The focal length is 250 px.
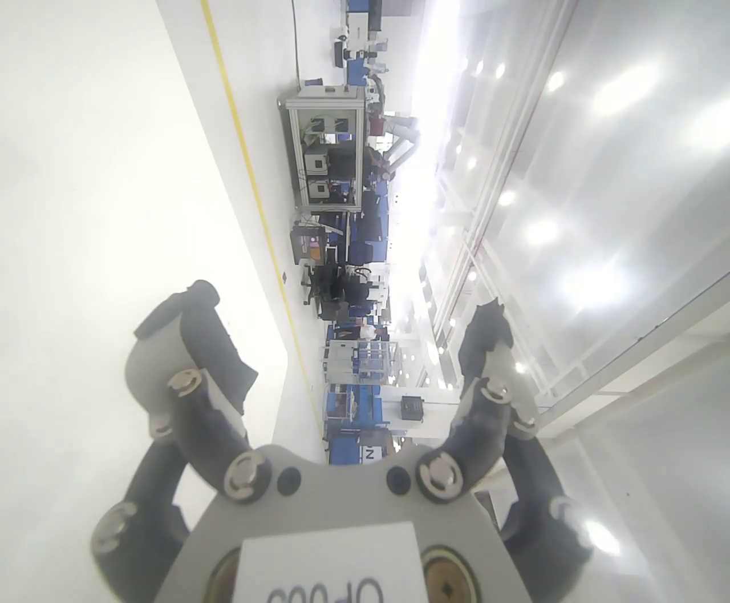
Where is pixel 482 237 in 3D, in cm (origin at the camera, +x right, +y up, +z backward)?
(289.9, 135.9, -559.8)

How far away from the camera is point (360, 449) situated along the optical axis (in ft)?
19.253

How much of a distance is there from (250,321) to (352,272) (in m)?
3.800

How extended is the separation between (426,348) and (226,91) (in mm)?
6488

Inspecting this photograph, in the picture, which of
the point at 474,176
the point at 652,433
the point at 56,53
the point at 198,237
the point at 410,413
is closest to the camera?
the point at 56,53

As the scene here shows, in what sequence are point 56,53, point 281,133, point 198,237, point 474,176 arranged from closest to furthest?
point 56,53 → point 198,237 → point 281,133 → point 474,176

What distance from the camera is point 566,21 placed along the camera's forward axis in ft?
11.201

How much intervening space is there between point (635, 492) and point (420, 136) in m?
5.624

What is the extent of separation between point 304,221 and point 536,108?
414.1 centimetres

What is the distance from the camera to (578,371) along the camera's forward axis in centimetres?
384.2

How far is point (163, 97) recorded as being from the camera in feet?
1.100

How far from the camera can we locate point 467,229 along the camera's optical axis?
5.820m

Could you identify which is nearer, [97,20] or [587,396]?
[97,20]

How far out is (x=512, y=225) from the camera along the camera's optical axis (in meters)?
4.777

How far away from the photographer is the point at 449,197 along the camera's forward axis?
5.901 metres

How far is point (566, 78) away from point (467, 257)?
3217 mm

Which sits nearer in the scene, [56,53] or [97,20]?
[56,53]

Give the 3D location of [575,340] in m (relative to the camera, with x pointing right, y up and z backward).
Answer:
(3.367, -0.613, -3.814)

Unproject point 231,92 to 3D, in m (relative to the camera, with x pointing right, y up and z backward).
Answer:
(-0.826, 1.425, -1.756)

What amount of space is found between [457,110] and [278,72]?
4.203 metres

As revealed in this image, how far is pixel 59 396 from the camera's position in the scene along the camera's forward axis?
225 mm

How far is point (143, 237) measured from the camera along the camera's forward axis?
1.017 feet

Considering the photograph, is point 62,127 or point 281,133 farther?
point 281,133
